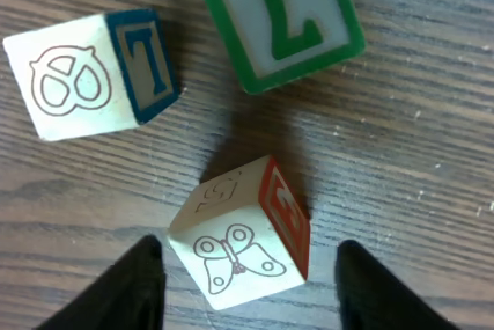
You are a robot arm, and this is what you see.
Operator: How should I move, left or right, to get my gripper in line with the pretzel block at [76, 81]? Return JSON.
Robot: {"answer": "left"}
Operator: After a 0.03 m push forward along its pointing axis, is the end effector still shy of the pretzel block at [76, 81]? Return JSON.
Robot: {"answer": false}
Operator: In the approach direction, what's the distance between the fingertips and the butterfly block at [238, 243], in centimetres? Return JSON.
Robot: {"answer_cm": 0.6}
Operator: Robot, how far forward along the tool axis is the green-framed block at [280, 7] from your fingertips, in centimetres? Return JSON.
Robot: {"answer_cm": 1.1}
